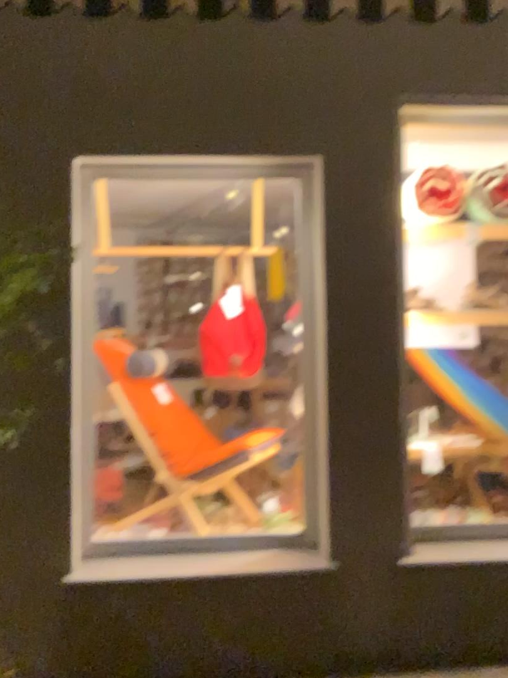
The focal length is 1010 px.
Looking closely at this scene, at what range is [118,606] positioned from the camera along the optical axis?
433 cm

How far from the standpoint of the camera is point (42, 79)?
4.24 m

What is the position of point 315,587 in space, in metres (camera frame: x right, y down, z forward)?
(0.26, 1.05, 4.45)

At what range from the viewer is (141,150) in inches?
169

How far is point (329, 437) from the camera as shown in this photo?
4.61 m

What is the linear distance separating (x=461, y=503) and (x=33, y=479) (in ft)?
6.10

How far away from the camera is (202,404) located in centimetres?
485

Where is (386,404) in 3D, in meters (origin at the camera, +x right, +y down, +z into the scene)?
(0.58, 0.28, 4.51)

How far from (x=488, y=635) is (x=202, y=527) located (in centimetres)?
133

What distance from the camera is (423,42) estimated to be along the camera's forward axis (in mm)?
4384

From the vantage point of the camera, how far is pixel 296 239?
14.5ft

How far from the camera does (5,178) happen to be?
13.9 ft

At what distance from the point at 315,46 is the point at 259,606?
7.92 ft

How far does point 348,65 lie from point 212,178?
0.78m

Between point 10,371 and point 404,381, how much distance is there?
167 centimetres

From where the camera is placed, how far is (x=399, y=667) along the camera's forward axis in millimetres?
4483

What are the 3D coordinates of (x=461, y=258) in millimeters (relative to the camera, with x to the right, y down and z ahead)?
(1015, -392, 4932)
